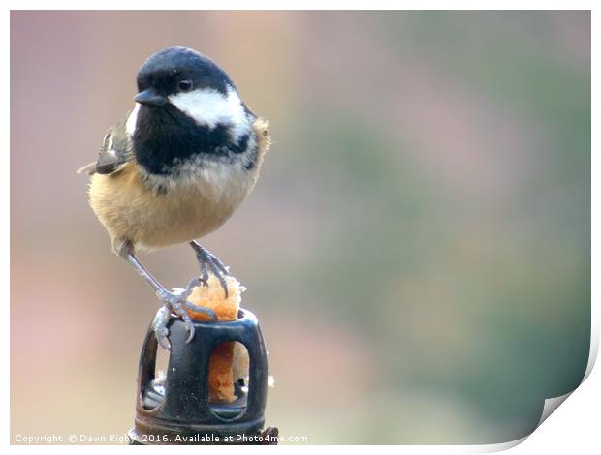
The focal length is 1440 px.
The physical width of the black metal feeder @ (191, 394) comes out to 43 millimetres.
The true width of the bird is 50 millimetres.
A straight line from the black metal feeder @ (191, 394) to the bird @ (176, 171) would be 67 millimetres long.
